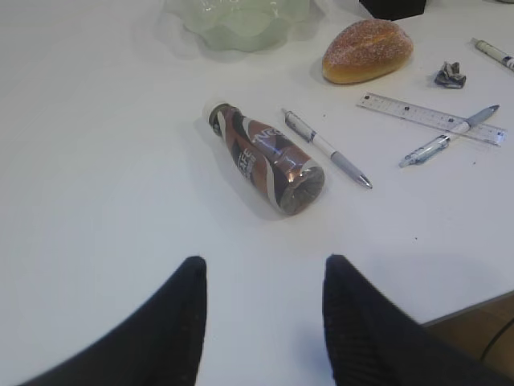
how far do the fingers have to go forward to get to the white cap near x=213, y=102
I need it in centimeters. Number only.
35.2
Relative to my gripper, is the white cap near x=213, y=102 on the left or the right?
left
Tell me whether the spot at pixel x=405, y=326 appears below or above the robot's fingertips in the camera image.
below
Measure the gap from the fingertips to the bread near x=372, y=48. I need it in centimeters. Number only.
41.3
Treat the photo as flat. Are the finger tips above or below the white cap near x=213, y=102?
below
